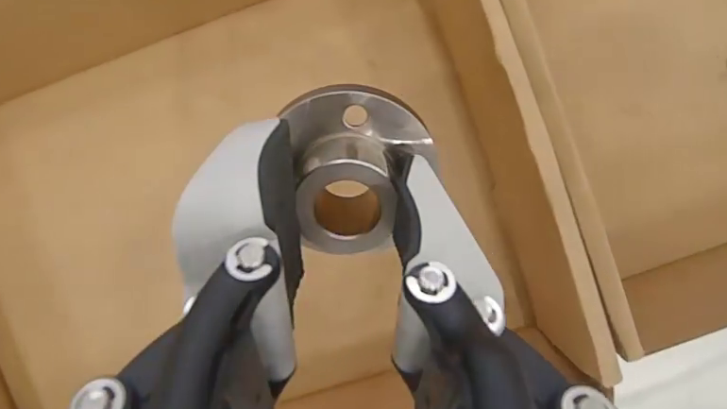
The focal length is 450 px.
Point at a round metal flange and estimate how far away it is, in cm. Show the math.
Location: (349, 133)
Endpoints: (350, 85), (377, 248)
Span in the image = √((377 − 350)² + (248 − 85)²) = 165 px
True span ≈ 5.0 cm
Depth = focal length × true span / span in the image = 450 × 5.0 / 165 = 13.6 cm
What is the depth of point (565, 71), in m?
0.227
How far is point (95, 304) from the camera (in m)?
0.241
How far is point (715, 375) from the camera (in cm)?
22.8
